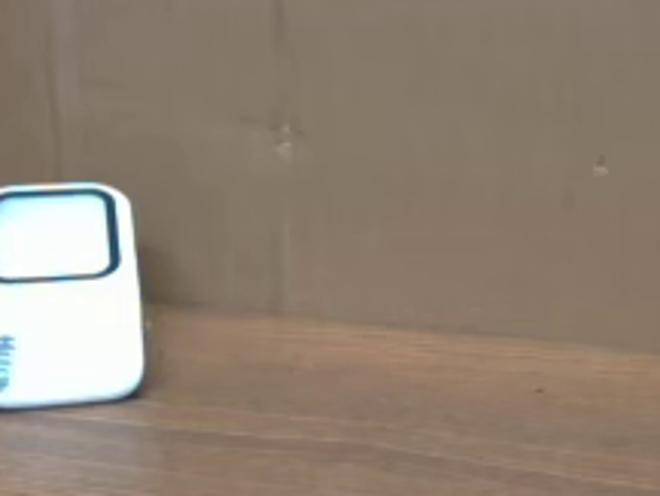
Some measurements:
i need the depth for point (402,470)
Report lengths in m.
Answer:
0.475 m
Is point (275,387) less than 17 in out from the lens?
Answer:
no
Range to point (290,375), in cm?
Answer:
57.3 cm
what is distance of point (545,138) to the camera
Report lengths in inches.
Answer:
23.1 in
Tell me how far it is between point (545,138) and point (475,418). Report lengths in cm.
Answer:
17.4 cm
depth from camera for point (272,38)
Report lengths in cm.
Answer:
60.5 cm
